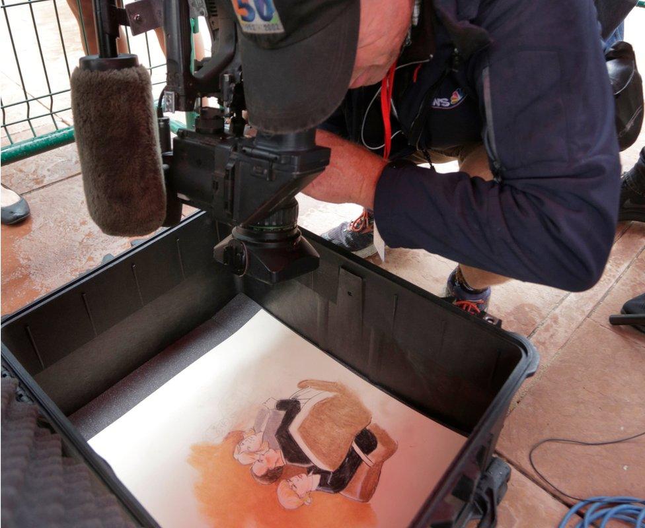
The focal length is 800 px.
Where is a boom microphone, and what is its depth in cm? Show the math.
Location: (119, 145)
Edges: (104, 58), (133, 235)
Apparent span = √((133 - 104)² + (235 - 58)²) = 179 px
Actual span ≈ 20.0 cm
Distance = focal length × actual span / apparent span = 800 × 20.0 / 179 = 89.4 cm
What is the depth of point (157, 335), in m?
1.205
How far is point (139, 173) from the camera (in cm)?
90.7
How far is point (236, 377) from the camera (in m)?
1.177
